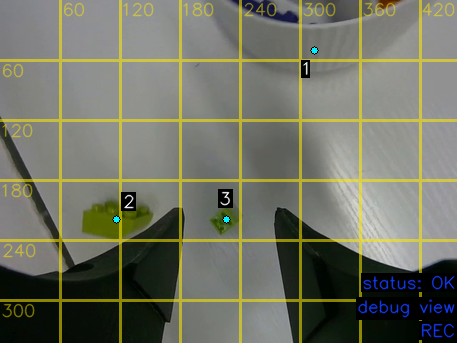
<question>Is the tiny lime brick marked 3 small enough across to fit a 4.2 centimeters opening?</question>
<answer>yes</answer>
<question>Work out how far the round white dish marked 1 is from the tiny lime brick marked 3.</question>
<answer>13.6 centimeters</answer>
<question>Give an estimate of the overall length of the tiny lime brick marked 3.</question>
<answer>2.4 centimeters</answer>
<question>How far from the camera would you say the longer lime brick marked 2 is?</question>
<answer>22.2 centimeters</answer>
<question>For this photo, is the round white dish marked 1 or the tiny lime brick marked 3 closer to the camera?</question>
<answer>the round white dish</answer>
